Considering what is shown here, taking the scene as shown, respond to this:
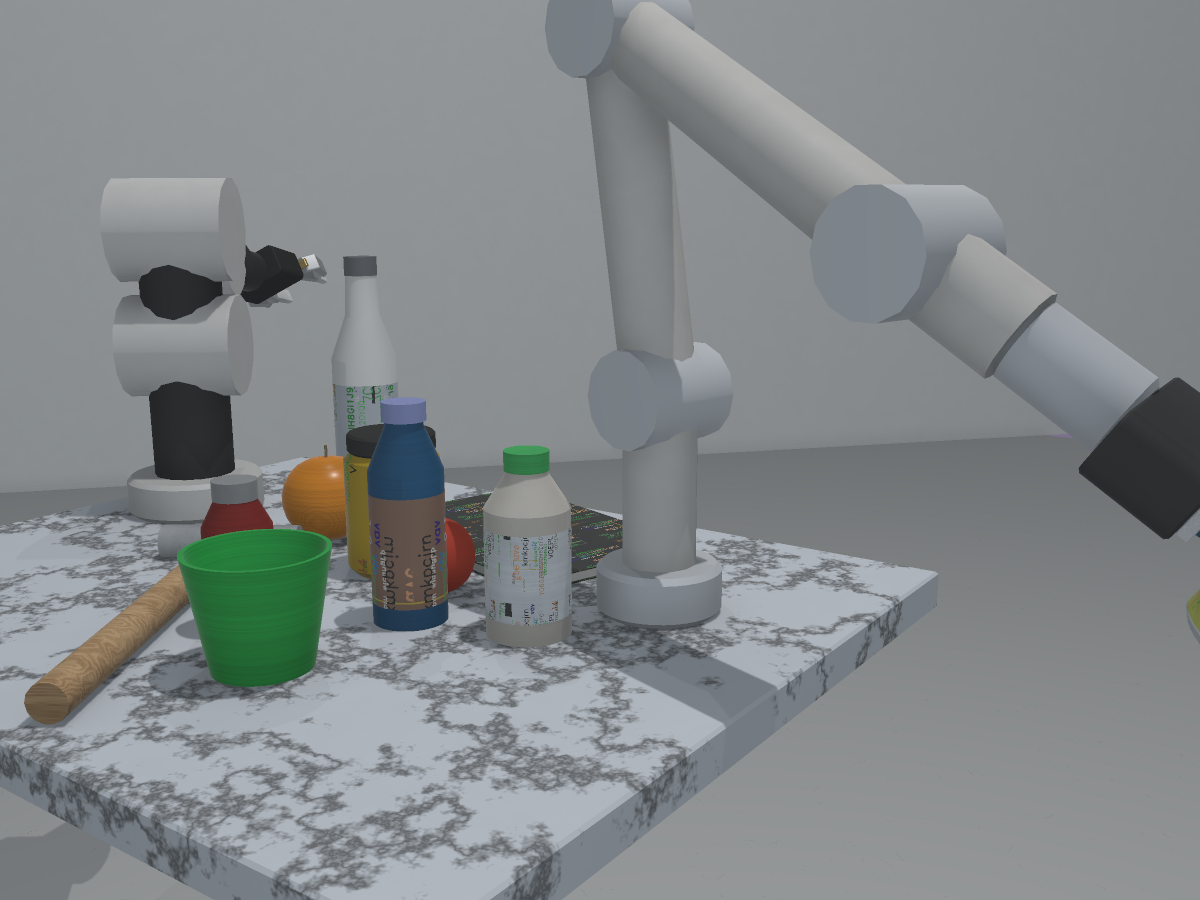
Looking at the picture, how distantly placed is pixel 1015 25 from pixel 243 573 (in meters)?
4.706

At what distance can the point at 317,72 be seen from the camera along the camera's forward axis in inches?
160.76

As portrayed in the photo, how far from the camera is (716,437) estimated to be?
4.708m

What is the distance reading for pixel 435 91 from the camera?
4.188 m

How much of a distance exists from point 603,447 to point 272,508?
3508 mm

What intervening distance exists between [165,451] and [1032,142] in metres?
4.445

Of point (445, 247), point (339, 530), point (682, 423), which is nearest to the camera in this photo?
point (682, 423)

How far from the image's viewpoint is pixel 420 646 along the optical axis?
77.1 centimetres

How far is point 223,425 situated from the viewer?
1087 millimetres

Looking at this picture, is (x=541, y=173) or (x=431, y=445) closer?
(x=431, y=445)

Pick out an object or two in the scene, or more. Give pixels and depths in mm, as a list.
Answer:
- cup (258, 605): 689 mm
- hammer (116, 636): 726 mm

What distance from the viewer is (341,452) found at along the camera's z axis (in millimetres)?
1107

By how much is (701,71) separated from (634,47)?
6.3 centimetres

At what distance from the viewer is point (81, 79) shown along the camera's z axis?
3.915m

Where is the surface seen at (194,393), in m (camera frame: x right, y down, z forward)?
(-0.361, -0.050, 1.060)

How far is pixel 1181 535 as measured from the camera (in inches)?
19.25

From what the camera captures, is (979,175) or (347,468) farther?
(979,175)

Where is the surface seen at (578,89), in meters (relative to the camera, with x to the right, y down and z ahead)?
(-0.078, -1.305, 4.304)
